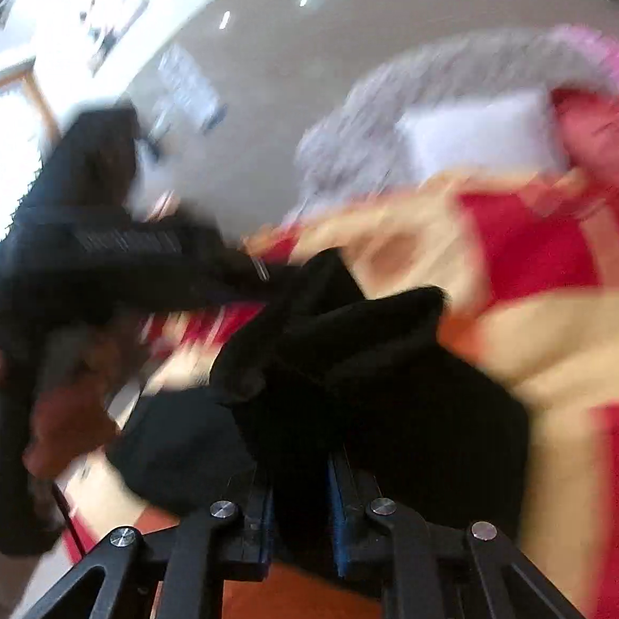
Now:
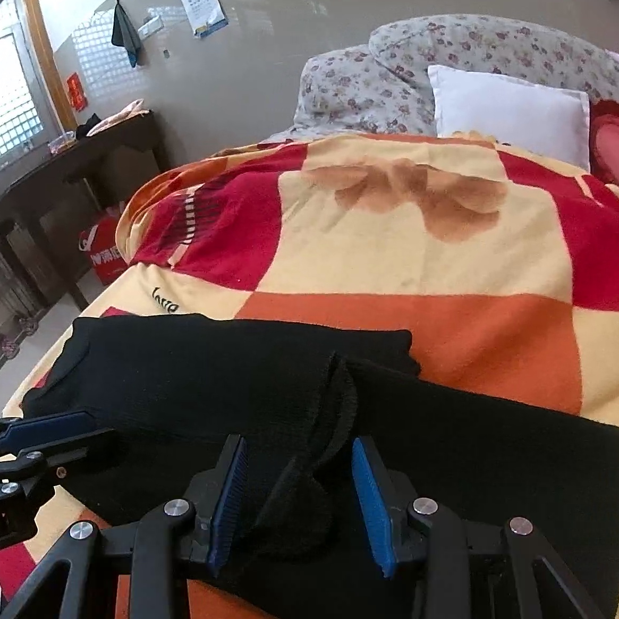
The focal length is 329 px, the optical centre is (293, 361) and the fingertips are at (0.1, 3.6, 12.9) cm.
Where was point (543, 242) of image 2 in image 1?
[455, 265]
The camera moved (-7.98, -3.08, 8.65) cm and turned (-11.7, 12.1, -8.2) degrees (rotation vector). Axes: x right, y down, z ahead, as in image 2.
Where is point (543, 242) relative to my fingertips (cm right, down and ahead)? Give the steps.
Match in image 1: (455, 265)
Lens distortion: too large to triangulate
Depth: about 17.2 cm
Right of the camera: about 17.9 cm
Down from the camera: about -8.6 cm
From the fingertips = (right, down, depth) - fingertips = (17.9, -8.6, 17.2) - (0.1, 3.6, 12.9) = (17.8, -12.2, 4.3) cm
Between the fingers? no
